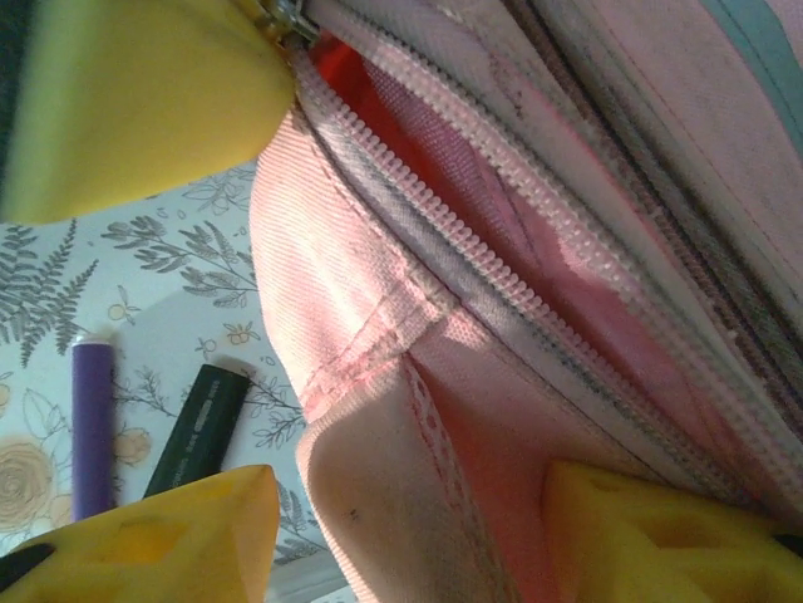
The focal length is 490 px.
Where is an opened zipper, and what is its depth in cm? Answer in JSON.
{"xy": [498, 266], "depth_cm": 7.2}
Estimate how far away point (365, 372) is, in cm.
8.6
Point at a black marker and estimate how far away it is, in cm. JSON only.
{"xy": [202, 429], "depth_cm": 21.3}
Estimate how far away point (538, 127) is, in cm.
6.5
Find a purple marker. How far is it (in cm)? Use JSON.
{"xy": [92, 429], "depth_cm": 21.8}
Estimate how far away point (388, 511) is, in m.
0.09
